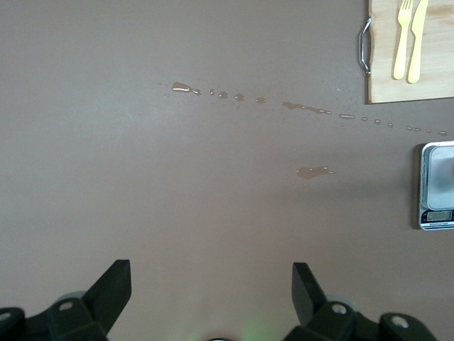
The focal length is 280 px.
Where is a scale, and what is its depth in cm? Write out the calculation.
Position in the image: (435, 216)
Edge pixels: (436, 142), (436, 229)
Size in pixels = 229 - 142 = 87 px
Real size ≈ 20.2 cm
Depth = focal length * real size / size in pixels = 280 * 20.2 / 87 = 65.0 cm
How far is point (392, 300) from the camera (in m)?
0.685
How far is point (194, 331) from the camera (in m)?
0.708
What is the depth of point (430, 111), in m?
0.605
